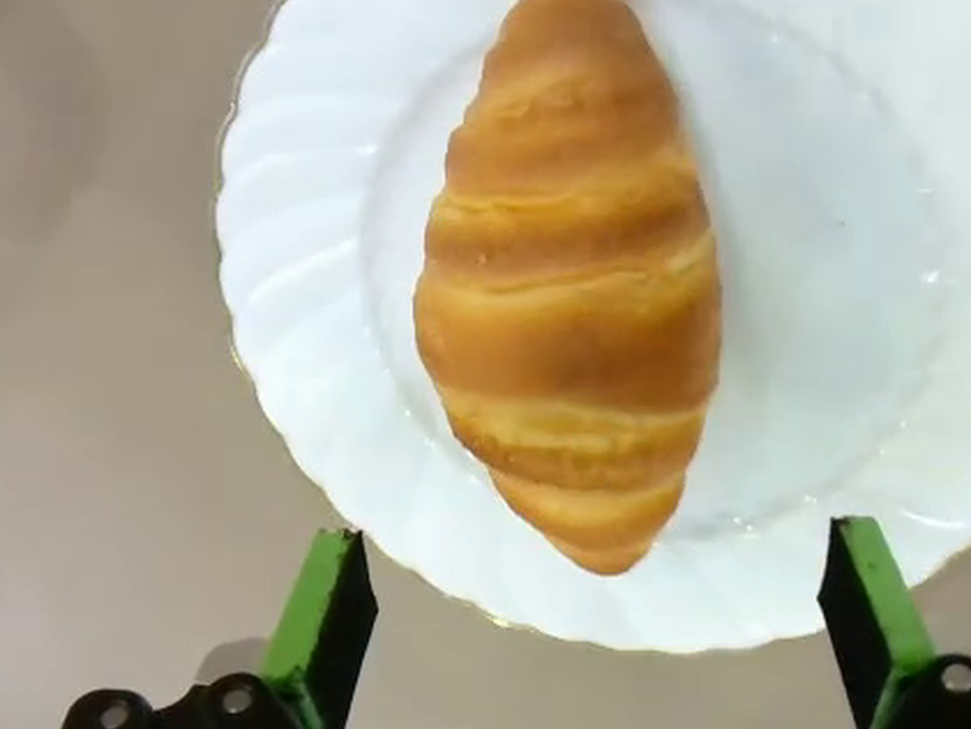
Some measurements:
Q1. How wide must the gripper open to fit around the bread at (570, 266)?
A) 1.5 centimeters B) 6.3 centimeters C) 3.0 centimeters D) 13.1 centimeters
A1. B)

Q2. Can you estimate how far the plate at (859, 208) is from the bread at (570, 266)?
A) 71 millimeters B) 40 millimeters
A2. A)

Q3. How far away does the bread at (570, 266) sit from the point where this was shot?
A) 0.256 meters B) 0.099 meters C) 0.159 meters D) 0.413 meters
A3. C)

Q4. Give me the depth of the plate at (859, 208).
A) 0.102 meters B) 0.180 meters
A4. B)

